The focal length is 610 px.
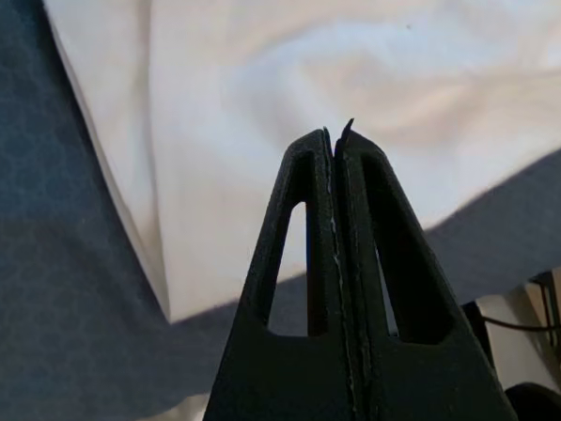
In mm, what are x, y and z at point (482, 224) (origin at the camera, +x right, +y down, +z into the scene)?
(78, 5, 237)

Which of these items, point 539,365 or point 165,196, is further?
point 539,365

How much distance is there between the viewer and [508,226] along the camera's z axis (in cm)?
24.6

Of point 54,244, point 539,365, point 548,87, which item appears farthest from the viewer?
point 539,365

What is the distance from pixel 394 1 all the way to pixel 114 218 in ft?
0.350

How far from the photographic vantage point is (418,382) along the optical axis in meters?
0.077

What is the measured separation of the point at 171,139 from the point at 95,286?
0.050m

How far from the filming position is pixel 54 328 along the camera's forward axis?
0.184 metres

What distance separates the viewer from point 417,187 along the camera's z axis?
0.696 feet

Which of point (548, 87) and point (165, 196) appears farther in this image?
point (548, 87)

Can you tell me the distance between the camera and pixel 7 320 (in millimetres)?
175

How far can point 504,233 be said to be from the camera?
0.807 ft

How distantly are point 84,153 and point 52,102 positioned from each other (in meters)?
0.016

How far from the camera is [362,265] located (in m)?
0.093

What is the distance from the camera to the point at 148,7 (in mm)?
162

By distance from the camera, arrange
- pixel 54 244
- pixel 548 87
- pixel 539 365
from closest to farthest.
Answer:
pixel 54 244 → pixel 548 87 → pixel 539 365

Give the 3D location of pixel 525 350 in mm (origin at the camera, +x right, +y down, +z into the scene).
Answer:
(267, 152, 676)

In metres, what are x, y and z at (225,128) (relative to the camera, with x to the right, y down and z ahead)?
(-0.016, -0.024, 0.175)

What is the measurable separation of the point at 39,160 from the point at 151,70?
0.039 metres

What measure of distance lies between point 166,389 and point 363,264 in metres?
0.142

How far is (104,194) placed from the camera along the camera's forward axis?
0.174 m

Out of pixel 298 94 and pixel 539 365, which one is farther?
pixel 539 365
